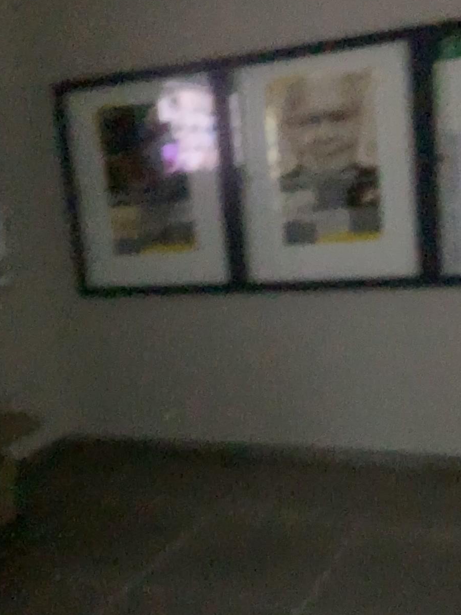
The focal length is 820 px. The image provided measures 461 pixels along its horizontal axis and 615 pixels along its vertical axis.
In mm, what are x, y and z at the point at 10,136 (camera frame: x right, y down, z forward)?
(-1159, -902, 4414)

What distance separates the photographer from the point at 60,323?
183 inches

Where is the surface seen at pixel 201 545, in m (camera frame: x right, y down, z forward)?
(-0.12, 0.95, 3.29)

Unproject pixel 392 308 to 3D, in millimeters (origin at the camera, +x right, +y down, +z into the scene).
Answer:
(758, 4, 3835)

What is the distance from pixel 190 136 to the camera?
410 cm

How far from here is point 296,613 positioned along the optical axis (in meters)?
2.71

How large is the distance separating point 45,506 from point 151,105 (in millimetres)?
2005

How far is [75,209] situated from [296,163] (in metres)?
1.29

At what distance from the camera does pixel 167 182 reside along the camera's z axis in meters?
4.20

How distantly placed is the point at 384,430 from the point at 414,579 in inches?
45.4

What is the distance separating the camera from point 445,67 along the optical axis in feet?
11.6

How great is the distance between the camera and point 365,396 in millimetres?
3962

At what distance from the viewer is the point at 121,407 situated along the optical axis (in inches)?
180

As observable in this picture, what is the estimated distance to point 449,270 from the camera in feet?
12.1

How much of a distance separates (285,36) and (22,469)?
8.35 feet

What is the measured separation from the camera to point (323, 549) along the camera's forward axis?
3.16 m

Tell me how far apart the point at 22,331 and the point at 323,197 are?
1824 mm

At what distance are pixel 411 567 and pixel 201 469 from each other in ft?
4.81
